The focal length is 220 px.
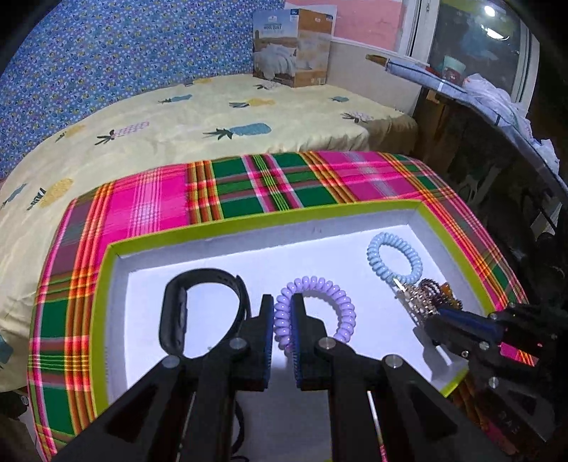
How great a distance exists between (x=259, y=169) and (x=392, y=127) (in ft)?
2.525

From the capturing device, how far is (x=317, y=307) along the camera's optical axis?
0.462ft

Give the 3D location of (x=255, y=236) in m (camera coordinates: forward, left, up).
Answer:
(0.156, 0.018, 0.005)

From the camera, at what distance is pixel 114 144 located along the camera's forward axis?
439 mm

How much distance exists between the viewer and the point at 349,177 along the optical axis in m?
0.251

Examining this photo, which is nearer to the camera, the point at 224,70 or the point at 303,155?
the point at 303,155

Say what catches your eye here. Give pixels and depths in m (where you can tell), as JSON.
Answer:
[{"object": "black watch band", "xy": [199, 309]}, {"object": "cardboard box", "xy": [293, 46]}, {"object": "tray", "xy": [107, 284], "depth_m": 0.108}, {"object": "yellow pineapple-print sheet", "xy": [178, 124], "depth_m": 0.518}, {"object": "purple coil bracelet", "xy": [316, 309]}]

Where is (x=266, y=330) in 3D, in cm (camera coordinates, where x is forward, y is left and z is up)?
(8.8, 0.6, -3.7)

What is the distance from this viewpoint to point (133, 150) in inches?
16.14

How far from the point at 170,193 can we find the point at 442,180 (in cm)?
41.5

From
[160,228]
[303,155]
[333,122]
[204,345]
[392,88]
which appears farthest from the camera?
[392,88]

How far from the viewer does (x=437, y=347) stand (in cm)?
12.3

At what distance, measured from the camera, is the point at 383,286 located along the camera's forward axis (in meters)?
0.155

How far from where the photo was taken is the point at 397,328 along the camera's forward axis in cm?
13.3

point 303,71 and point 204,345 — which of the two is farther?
point 303,71

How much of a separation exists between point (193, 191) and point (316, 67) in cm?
129.9

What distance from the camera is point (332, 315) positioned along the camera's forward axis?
0.450 ft

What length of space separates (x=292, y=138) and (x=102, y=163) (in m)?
0.479
